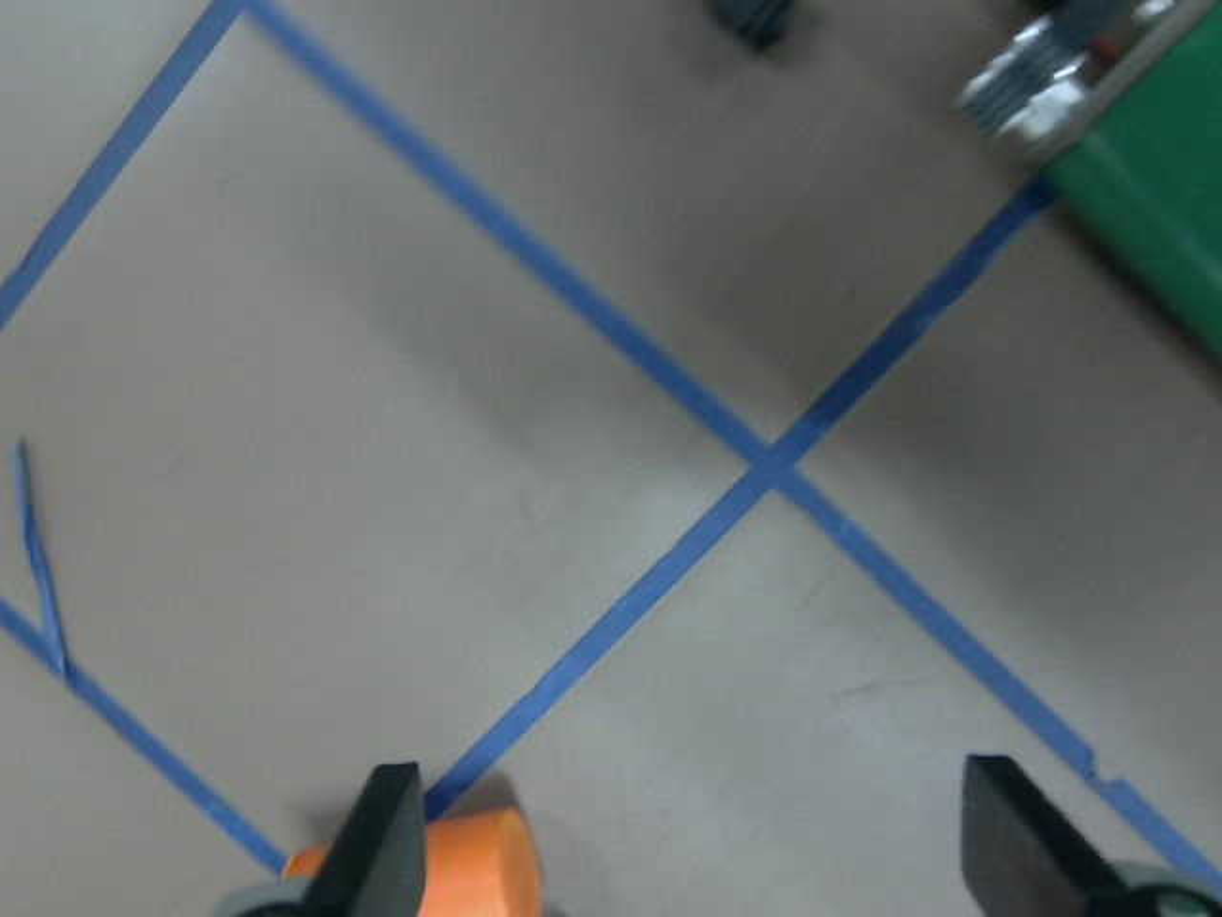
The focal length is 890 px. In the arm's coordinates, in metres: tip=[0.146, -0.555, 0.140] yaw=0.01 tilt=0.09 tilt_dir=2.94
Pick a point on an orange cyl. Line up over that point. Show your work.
Orange cyl: at (482, 864)
Going straight down, the gripper lands at: (693, 584)
Error right in the image ≈ -0.069 m
Error up in the image ≈ -0.084 m
Image right, in the arm's axes = (cos(yaw), sin(yaw)) = (cos(0.01), sin(0.01)) = (1.000, 0.010)
Image up, in the arm's axes = (-sin(yaw), cos(yaw)) = (-0.010, 1.000)
Move = error right × image right + error up × image up = -0.069 × (1.000, 0.010) + (-0.084) × (-0.010, 1.000) = (-0.068, -0.085) m
New position = tip + move = (0.146, -0.555) + (-0.068, -0.085) = (0.078, -0.640) m
Distance to move = √((-0.068)² + (-0.085)²) = 0.109 m
Lined up to begin with (within 0.02 m)? 0.109 ≥ 0.02, so no
